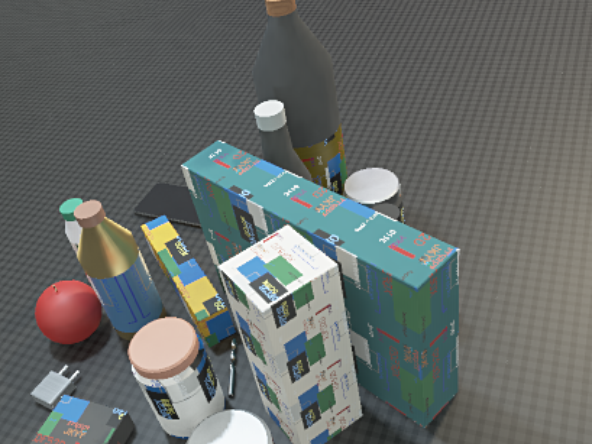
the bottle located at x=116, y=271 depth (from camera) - 69.9 cm.
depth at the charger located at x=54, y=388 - 71.2 cm.
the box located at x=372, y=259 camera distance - 53.2 cm.
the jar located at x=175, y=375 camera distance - 59.0 cm.
